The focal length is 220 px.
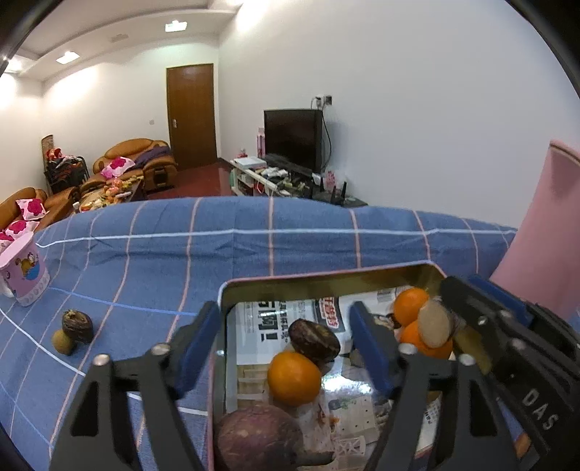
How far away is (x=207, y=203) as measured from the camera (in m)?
0.247

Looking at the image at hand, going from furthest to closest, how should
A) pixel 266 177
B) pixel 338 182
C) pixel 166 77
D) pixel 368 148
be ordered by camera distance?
pixel 166 77 > pixel 266 177 > pixel 338 182 > pixel 368 148

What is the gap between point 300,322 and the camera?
151 millimetres

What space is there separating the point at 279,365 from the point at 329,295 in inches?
3.51

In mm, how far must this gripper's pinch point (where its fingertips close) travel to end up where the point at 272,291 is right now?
52

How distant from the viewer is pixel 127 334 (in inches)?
6.40

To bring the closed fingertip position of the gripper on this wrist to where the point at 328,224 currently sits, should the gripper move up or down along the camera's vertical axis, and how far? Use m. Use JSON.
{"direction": "up", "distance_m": 0.060}

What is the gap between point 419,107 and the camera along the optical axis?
0.765 meters

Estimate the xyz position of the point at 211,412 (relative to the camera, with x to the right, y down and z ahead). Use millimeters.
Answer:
(-36, 82, 84)

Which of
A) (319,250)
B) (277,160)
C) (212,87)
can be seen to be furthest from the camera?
(212,87)

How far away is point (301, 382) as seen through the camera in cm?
11.6

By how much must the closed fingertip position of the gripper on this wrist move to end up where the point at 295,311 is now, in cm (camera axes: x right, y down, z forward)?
(1.1, 2.1, 6.0)

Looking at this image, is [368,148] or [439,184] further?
[368,148]

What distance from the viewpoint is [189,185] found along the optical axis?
117.83 inches

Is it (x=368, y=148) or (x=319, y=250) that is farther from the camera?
(x=368, y=148)

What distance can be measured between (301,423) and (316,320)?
9.2cm

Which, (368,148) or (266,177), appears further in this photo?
(266,177)

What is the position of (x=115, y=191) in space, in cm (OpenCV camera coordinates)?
(-144.1, -48.8, 146.4)

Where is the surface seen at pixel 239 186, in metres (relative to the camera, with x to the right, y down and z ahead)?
(-0.458, -0.648, 2.238)

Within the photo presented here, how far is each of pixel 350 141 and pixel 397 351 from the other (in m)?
1.436

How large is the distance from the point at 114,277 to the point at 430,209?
3.920 feet

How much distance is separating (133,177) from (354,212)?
7.689 ft

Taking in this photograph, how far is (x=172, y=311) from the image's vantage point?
193 mm

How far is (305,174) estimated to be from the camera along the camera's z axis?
1460 millimetres

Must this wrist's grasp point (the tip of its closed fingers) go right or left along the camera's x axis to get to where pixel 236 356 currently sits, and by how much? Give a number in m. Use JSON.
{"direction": "left", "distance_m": 0.037}

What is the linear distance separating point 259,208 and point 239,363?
159 millimetres

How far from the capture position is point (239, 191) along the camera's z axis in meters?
2.273
